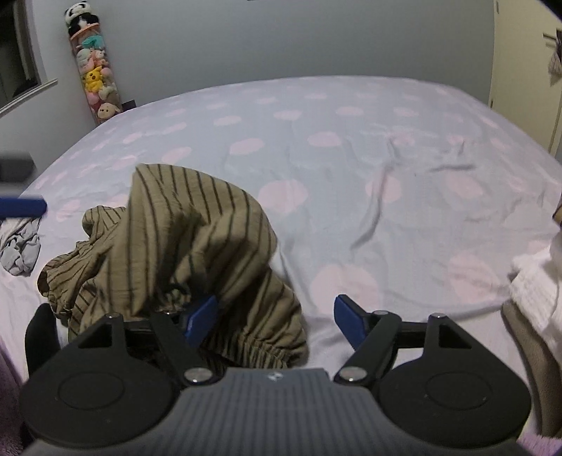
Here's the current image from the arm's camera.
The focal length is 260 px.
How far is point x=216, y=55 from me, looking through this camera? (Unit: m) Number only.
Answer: 1.478
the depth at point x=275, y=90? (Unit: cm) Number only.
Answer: 78.8
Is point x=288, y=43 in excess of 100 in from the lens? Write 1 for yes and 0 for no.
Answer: 0
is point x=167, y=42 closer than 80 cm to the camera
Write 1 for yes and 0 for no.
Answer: 0
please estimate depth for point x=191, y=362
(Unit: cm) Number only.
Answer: 6.1
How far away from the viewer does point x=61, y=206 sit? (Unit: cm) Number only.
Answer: 42.3
